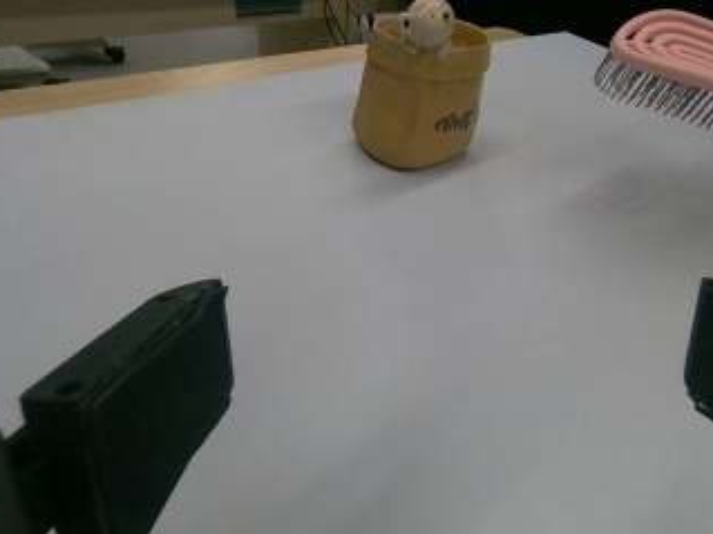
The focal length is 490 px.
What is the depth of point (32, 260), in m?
0.22
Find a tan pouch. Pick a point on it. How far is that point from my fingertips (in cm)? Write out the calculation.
Where the fingertips would meet: at (448, 300), depth ≈ 11.4 cm
Tan pouch: at (419, 94), depth ≈ 28.6 cm
Ahead = object depth − fingertip depth = 28.6 − 11.4 = 17.2 cm
Right of the fingertips ≈ -0.3 cm
Down from the fingertips ≈ -11.0 cm
Straight-line distance = √(ahead² + right² + down²) = √(17.2² + (-0.3)² + (-11.0)²) = 20.4 cm
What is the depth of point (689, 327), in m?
0.24
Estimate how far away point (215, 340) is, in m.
0.08
